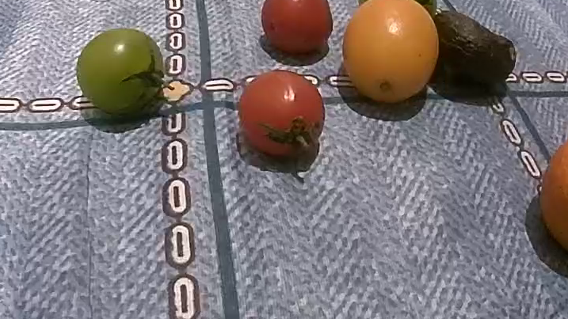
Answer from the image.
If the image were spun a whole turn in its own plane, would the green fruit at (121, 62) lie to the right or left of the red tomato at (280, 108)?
left
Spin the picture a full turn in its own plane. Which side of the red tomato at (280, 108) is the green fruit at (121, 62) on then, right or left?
left
